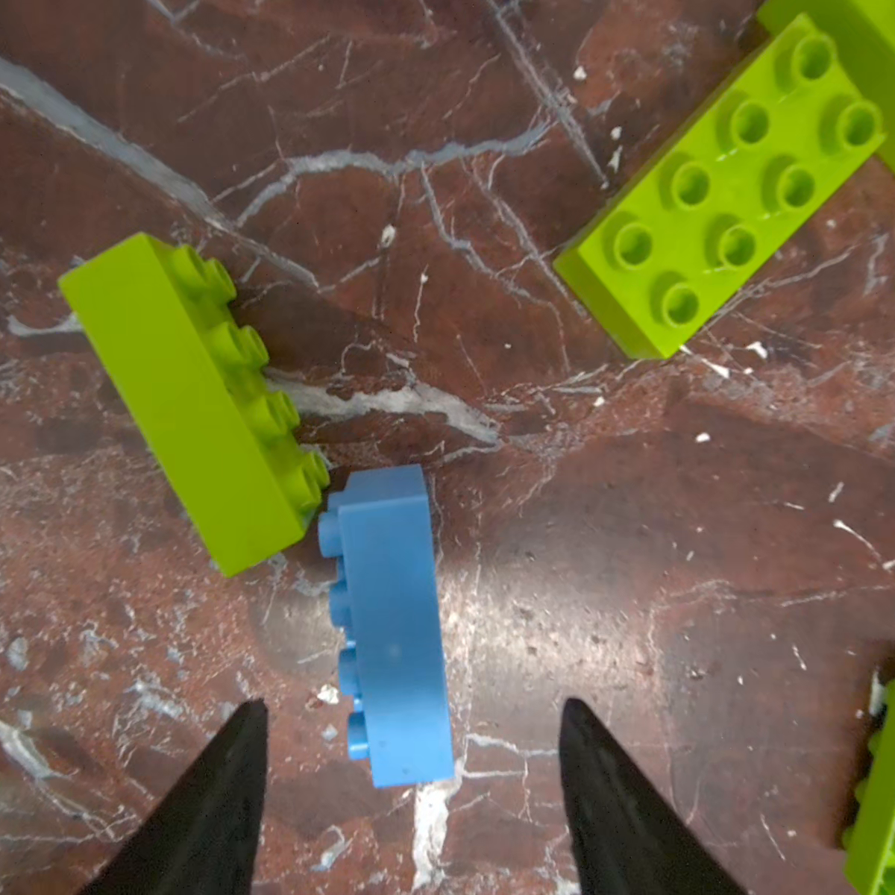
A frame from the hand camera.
[request] In a top-to-bottom list of what's in the photo, would the blue lego located at [377, 532] be placed after the green brick located at [784, 132]?
[reply] yes
[request] Suppose the blue lego located at [377, 532] and the green lego located at [148, 296] switched positions. On which side of the green lego located at [148, 296] would the blue lego located at [377, 532] then be, right or left?
[reply] left
[request] If the robot's rightward approach in the camera view was meant to end in line with the green lego located at [148, 296], which error did it make, stopped short or overshot?
[reply] overshot
[request] Which sits closer to the frame's left border: the blue lego located at [377, 532] or the green brick located at [784, 132]?
[reply] the blue lego
